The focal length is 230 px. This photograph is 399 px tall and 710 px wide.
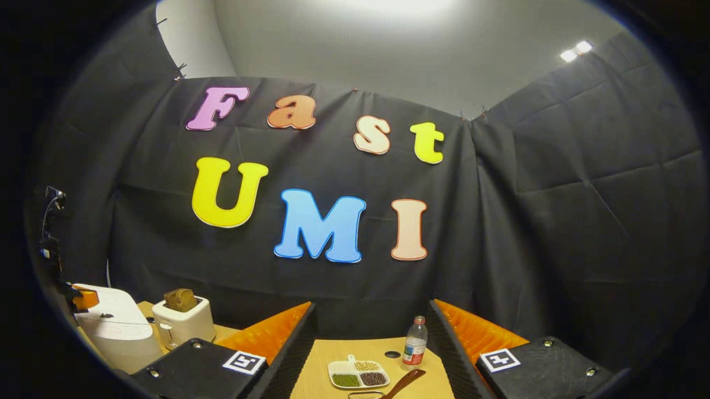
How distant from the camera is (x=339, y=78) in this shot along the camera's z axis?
2626 millimetres

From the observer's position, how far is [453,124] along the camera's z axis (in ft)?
4.20

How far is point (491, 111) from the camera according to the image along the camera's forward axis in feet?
3.48

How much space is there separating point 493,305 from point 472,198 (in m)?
0.61

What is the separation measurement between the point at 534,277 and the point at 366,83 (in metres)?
2.97

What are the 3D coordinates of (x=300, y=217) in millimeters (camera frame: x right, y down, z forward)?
(-229, 82, 929)

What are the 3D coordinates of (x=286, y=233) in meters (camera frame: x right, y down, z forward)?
(-0.285, 0.155, 0.898)

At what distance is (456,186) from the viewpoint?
110.7 cm

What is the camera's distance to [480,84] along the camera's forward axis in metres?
2.17

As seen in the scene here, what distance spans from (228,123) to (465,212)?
1282 millimetres

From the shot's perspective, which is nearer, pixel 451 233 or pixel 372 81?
pixel 451 233

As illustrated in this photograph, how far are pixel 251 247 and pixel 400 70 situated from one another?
2664mm

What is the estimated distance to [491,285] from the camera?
29.88 inches

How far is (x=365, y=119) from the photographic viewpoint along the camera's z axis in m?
1.15

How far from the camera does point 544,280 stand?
58.1cm

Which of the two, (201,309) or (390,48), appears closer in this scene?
(201,309)

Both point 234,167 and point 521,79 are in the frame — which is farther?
point 521,79
